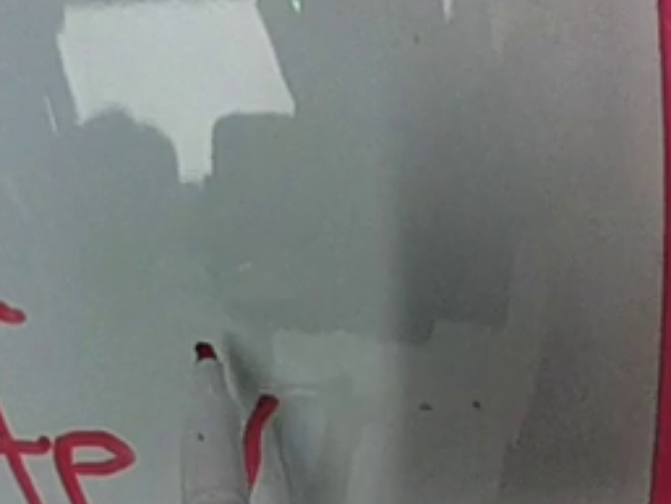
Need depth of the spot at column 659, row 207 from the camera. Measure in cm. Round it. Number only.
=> 14
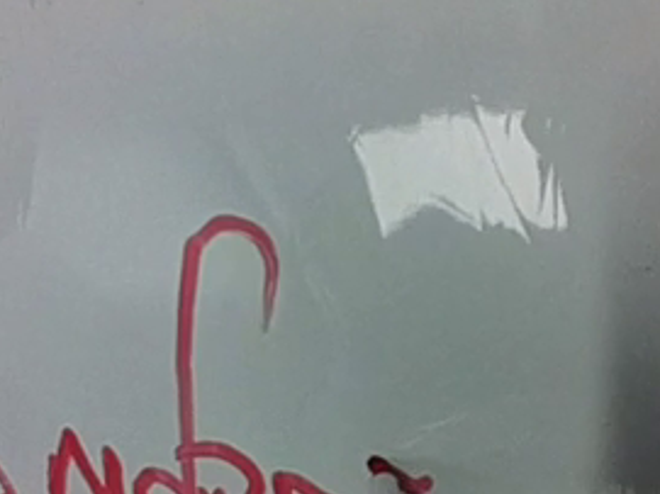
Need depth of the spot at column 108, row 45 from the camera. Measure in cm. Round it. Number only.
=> 13
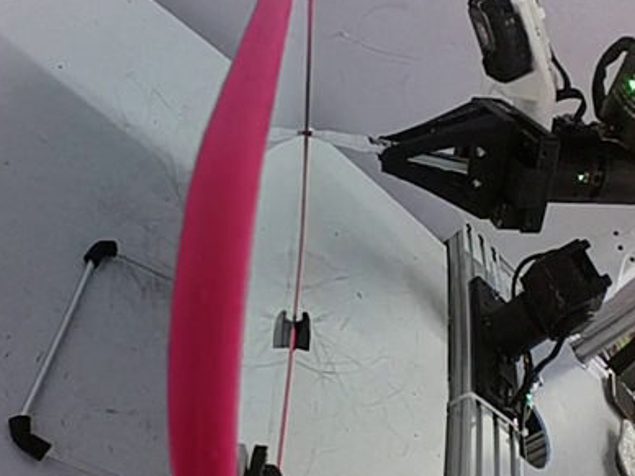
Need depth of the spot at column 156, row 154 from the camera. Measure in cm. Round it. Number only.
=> 45
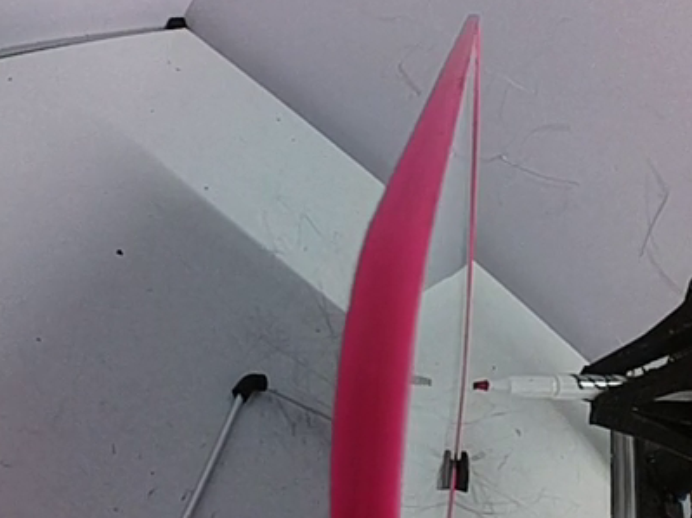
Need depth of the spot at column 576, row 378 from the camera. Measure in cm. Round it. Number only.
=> 22
